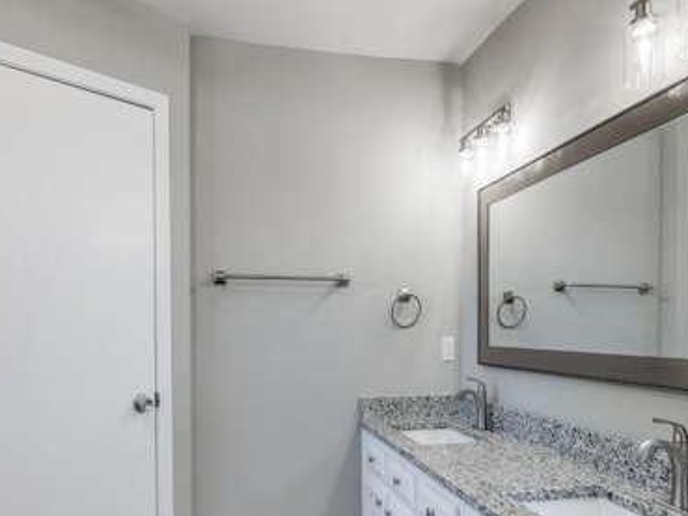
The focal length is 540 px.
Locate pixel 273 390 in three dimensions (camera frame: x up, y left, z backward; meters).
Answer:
(-0.61, 0.32, -2.38)

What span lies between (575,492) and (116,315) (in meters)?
1.67

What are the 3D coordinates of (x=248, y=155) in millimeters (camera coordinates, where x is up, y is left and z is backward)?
(441, 426, -2487)

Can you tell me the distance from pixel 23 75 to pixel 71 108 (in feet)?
0.55

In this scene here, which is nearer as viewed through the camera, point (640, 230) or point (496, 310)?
point (640, 230)

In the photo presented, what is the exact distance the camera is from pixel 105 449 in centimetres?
193

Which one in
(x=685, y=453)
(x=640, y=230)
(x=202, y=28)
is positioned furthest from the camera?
(x=202, y=28)

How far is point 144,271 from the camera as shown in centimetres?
212

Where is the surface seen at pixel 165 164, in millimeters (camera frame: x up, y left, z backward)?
(360, 721, -2229)

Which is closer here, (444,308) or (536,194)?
(536,194)

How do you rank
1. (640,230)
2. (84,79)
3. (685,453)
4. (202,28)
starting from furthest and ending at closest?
(202,28) → (84,79) → (640,230) → (685,453)

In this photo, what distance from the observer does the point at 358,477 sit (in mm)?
2433

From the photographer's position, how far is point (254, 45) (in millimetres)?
2555

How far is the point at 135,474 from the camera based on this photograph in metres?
2.00

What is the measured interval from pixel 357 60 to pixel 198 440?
188 centimetres

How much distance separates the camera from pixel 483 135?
237 centimetres

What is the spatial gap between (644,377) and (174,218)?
1773 mm

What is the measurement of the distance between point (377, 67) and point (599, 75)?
1.15m

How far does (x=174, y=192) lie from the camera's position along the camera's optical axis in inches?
88.5

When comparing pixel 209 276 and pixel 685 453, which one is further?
pixel 209 276

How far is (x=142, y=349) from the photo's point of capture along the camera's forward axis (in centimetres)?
207

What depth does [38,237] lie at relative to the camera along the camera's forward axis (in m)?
1.86

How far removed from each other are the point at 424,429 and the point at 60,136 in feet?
6.20
